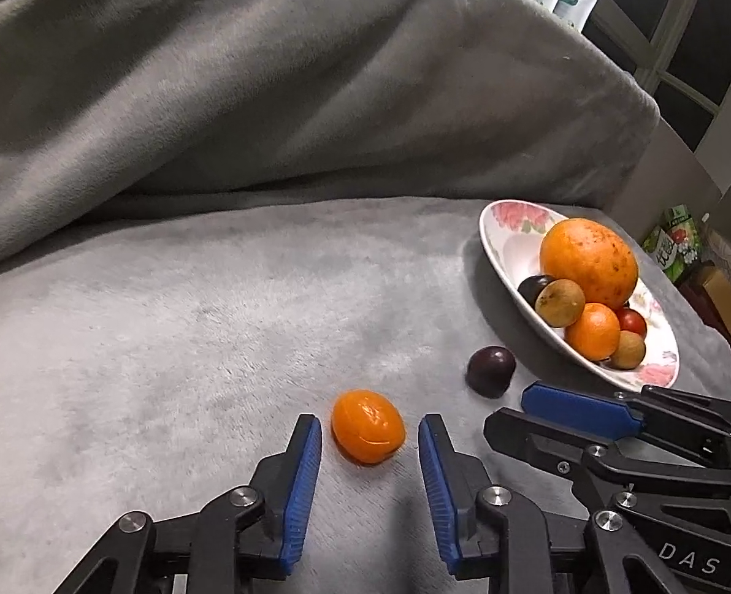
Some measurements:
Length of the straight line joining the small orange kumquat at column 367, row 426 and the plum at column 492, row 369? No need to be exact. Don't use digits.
Three inches.
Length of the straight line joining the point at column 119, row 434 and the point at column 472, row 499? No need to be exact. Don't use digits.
Five inches.
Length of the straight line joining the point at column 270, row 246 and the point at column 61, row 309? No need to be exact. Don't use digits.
Five inches.
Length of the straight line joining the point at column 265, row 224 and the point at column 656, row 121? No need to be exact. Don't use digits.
Twenty inches.
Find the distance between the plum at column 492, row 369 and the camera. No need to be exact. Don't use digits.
Six inches.
